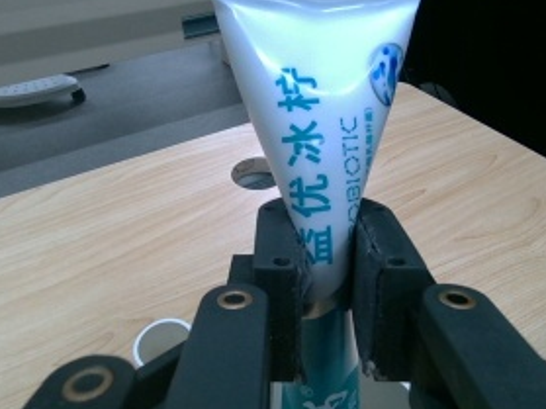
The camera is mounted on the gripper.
depth to the surface at (263, 400) = 52 millimetres
sensor-to-surface at (16, 116) distance = 1702 millimetres
the surface at (300, 300) camera range = 80 millimetres
closer to viewer the surface at (290, 171) vs the surface at (155, 32) = The surface at (290, 171)
Euclidean distance the surface at (255, 271) to the surface at (16, 116) = 1953 millimetres
